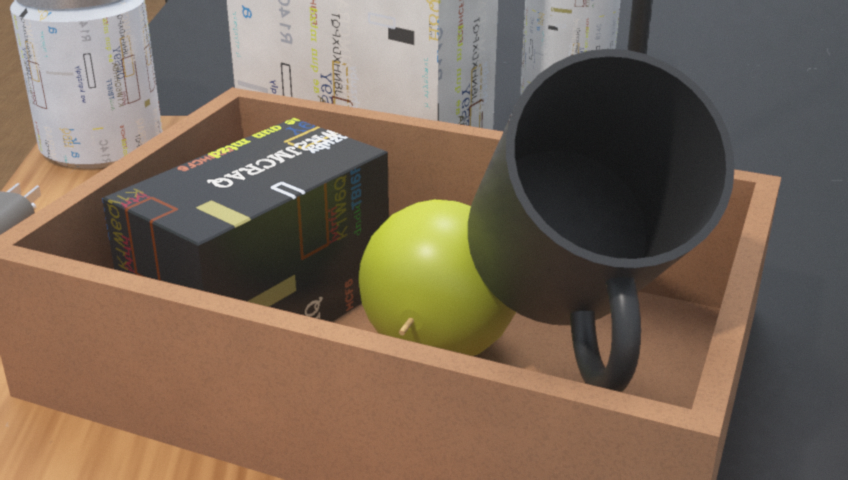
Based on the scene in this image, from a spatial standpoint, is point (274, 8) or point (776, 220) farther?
point (274, 8)

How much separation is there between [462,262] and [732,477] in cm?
14.0

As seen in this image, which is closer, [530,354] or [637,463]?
[637,463]

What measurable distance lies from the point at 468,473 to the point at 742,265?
0.141 metres

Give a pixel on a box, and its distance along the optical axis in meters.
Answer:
[259,220], 0.437 meters

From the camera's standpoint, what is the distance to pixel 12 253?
418 millimetres

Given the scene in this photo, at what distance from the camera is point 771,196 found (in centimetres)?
46.4

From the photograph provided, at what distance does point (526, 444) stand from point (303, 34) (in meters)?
0.377

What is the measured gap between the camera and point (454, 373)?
350mm

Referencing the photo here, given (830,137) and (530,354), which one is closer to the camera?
(530,354)

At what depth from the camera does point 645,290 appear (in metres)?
0.526

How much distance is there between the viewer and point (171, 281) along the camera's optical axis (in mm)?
438

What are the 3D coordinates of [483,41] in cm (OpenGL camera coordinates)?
(3.7, 12.4, -63.5)

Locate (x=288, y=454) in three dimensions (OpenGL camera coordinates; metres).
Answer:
(-0.053, -0.085, -0.402)

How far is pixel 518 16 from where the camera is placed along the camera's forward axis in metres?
0.943

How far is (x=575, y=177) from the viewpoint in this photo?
444 mm

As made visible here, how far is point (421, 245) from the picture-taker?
17.08 inches

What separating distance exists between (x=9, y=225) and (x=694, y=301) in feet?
1.204
